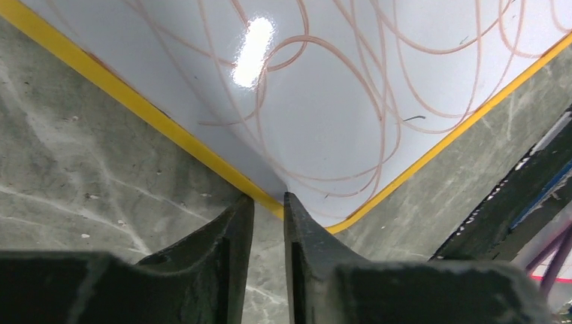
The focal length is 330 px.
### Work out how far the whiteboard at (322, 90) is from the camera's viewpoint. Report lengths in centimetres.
13.1 centimetres or so.

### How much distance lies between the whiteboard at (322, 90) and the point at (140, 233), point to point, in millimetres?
They're about 98 millimetres apart.

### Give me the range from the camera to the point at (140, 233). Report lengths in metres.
I'd say 0.138 metres.

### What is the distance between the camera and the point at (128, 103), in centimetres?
About 10.4 centimetres from the camera.

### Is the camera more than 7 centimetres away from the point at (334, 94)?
Yes.

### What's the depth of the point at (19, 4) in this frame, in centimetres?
Maybe 8.2 centimetres.

